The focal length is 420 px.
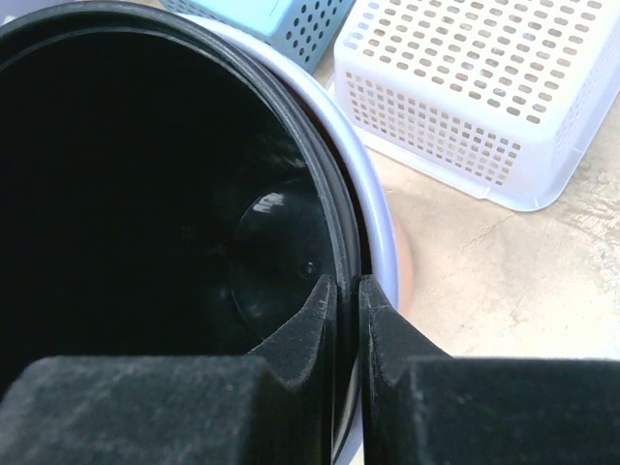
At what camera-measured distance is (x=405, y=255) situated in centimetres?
41.8

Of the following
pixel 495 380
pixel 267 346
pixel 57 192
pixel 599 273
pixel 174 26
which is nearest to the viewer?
pixel 495 380

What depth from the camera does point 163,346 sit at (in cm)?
26.9

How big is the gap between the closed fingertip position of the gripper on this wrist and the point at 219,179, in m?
0.142

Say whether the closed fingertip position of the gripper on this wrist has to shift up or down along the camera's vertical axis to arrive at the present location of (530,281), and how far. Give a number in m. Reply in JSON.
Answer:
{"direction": "down", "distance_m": 0.029}

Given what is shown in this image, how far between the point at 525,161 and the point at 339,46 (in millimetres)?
181

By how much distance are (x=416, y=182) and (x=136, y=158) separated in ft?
0.891

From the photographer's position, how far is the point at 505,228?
0.390 m

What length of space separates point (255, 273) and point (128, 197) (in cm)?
8.8

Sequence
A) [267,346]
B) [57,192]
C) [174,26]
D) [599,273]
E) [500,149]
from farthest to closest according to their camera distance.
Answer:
1. [599,273]
2. [500,149]
3. [57,192]
4. [174,26]
5. [267,346]

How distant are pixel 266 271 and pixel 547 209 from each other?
0.909 ft

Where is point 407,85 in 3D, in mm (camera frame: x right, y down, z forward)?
(79, -118, 334)

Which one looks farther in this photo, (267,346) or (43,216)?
(43,216)

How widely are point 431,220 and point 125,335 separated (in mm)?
288

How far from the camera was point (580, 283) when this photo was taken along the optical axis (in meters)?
0.362

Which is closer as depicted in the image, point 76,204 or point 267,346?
point 267,346

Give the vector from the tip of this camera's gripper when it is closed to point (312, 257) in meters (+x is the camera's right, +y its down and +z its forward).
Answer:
(-0.012, -0.002, 0.115)

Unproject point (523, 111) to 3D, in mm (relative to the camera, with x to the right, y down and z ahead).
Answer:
(159, -90, 299)

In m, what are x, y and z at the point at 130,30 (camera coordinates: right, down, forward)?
(-0.071, -0.080, 0.176)

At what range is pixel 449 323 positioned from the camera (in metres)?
0.400

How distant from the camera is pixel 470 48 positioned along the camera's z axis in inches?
12.53

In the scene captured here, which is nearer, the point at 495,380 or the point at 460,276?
the point at 495,380

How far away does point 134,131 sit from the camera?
9.26 inches

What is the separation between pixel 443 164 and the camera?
0.413 meters

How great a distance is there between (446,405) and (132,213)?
10.29 inches

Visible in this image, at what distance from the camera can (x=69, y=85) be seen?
0.689ft

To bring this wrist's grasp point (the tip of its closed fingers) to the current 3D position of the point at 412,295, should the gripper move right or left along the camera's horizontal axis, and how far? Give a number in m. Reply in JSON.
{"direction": "right", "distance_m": 0.089}
